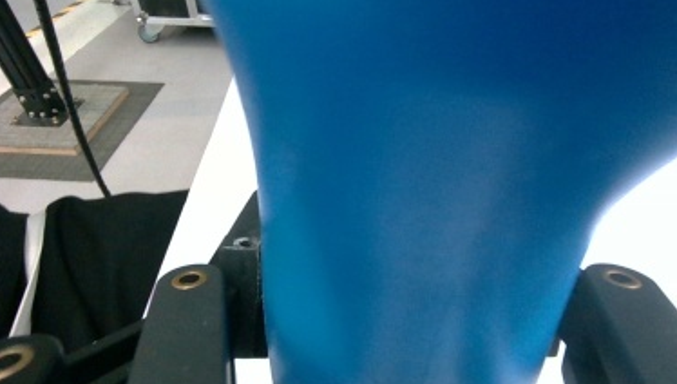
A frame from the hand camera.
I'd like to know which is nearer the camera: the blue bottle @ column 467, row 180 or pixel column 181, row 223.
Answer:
blue bottle @ column 467, row 180
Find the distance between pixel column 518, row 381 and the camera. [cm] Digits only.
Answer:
7.5
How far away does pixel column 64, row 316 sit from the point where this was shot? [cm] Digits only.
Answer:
28.4
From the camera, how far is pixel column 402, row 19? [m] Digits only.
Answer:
0.039
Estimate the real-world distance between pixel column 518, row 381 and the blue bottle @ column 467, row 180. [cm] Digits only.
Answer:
5.0
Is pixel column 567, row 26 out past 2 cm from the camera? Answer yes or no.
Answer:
yes
